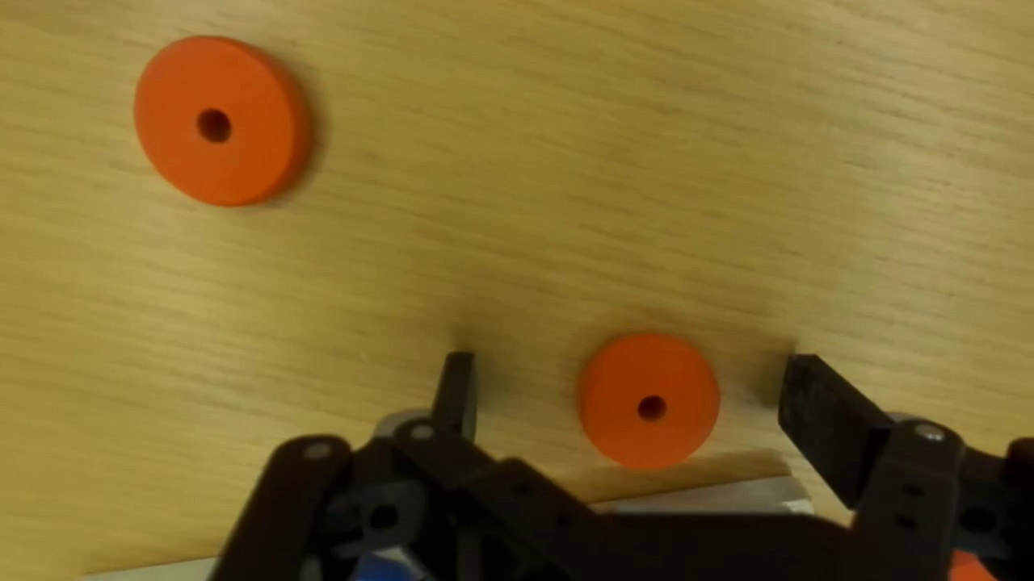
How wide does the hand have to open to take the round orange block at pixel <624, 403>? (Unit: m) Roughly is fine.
About 0.04 metres across.
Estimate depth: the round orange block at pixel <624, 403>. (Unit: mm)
The depth is 154 millimetres.
